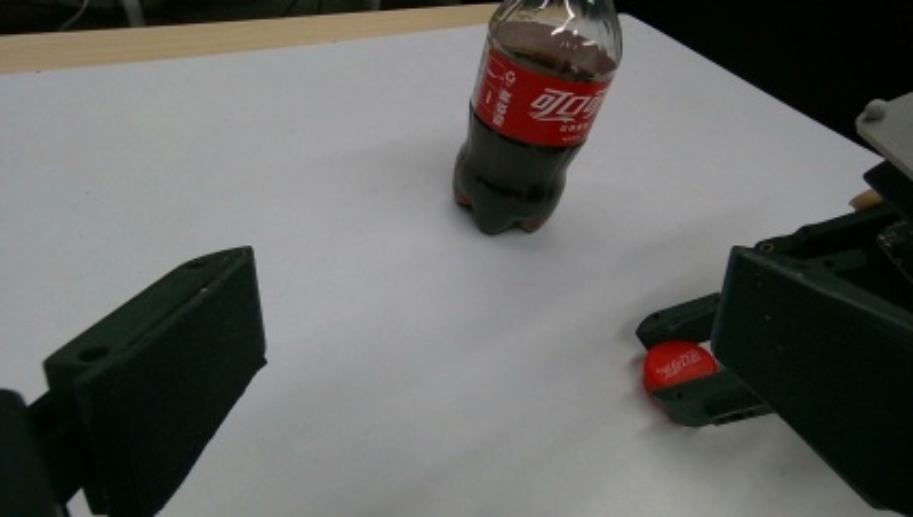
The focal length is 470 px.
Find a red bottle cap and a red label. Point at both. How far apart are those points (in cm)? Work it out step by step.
Red bottle cap: at (679, 360), depth ≈ 20.5 cm
Red label: at (541, 108), depth ≈ 20.5 cm
Offset in the image plane ≈ 12.7 cm
Depth offset = 20.5 - 20.5 = 0.0 cm
Straight-line distance = √(offset in the image plane² + depth offset²) = √(12.7² + 0.0²) = 12.7 cm
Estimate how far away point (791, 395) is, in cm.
7.6
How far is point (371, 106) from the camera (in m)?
0.334
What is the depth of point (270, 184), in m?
0.262
